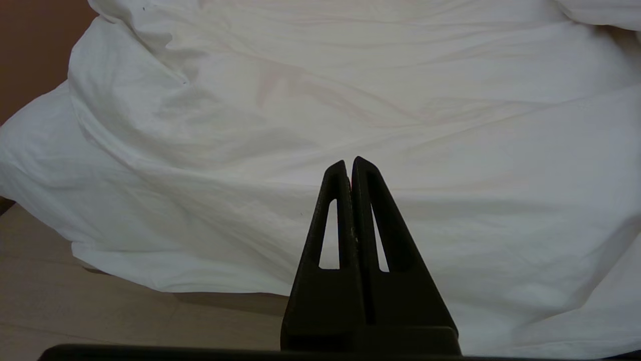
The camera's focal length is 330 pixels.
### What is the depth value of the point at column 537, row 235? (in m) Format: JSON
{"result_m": 0.29}

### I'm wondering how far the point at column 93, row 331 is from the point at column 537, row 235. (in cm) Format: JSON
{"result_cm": 95}

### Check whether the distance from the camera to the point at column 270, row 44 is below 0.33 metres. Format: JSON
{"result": false}

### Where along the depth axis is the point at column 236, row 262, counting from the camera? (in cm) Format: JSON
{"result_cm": 50}

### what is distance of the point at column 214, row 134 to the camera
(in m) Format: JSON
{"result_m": 0.37}

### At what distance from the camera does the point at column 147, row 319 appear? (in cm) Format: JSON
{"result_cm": 78}

